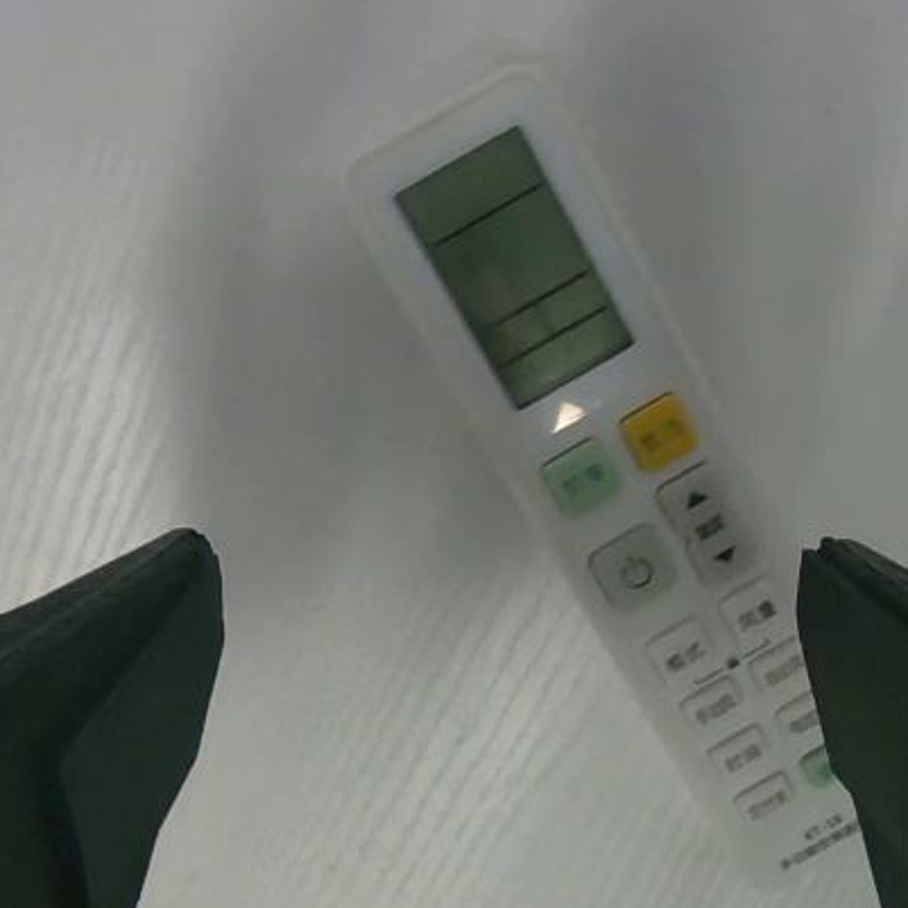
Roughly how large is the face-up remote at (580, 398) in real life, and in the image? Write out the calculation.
True size ≈ 15.0 cm
Edge pixels: (433, 116), (818, 853)
Size in the image = √((818 - 433)² + (853 - 116)²) = 832 px
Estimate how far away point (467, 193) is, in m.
0.150
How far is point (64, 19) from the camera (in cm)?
15.3
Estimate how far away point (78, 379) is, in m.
0.165
